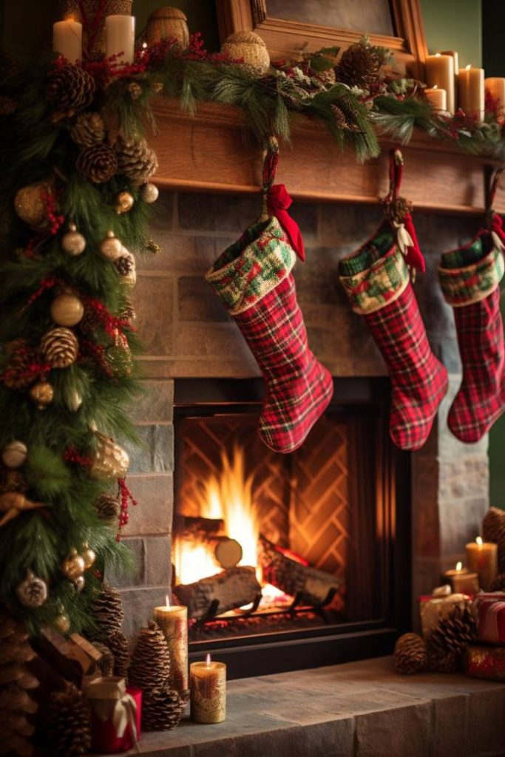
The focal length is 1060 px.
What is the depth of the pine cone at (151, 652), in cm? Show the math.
Endpoints: (150, 622), (150, 689)
Real span ≈ 14.9 cm
Apparent span = 689 - 622 = 67 px
Distance from the camera = focal length * real span / apparent span = 1060 * 14.9 / 67 = 235.7 cm
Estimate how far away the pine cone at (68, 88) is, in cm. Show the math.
Endpoints: (69, 63), (69, 115)
Real span ≈ 10.5 cm
Apparent span = 115 - 63 = 52 px
Distance from the camera = focal length * real span / apparent span = 1060 * 10.5 / 52 = 214.0 cm
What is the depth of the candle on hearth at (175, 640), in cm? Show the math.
Endpoints: (168, 597), (175, 689)
Real span ≈ 21.3 cm
Apparent span = sqrt((175 - 168)^2 + (689 - 597)^2) = 92 px
Distance from the camera = focal length * real span / apparent span = 1060 * 21.3 / 92 = 245.4 cm
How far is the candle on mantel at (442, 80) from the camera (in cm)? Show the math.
Endpoints: (448, 54), (451, 113)
Real span ≈ 15.5 cm
Apparent span = sqrt((451 - 448)^2 + (113 - 54)^2) = 59 px
Distance from the camera = focal length * real span / apparent span = 1060 * 15.5 / 59 = 278.5 cm
